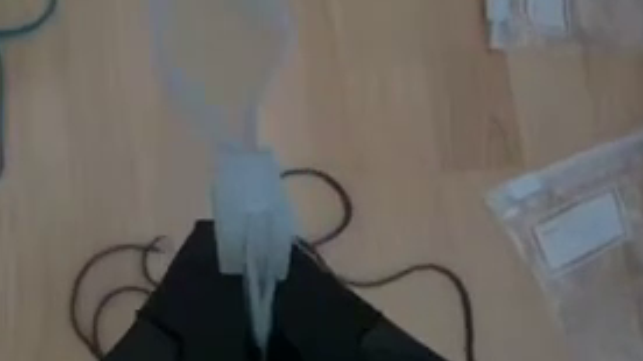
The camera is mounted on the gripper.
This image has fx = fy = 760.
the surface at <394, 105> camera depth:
37 cm
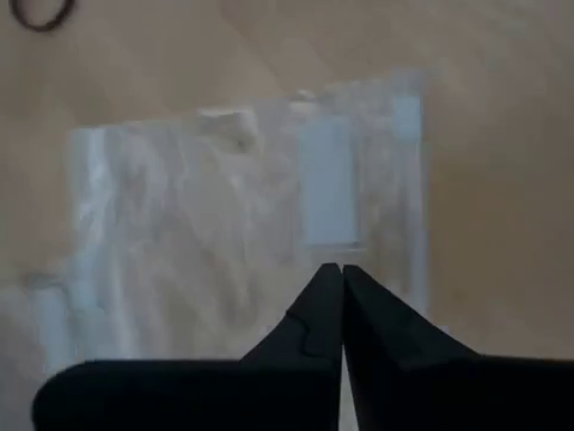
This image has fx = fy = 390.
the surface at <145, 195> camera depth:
18 cm
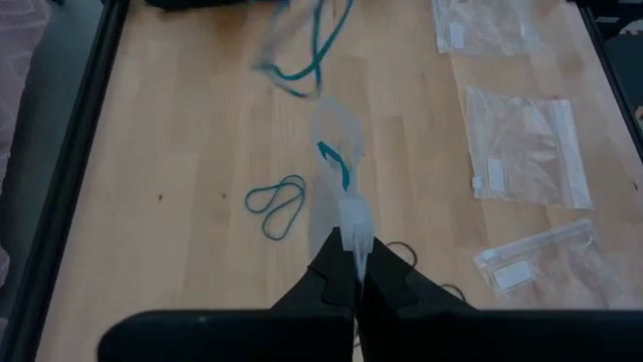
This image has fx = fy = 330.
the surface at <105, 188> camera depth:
37 cm
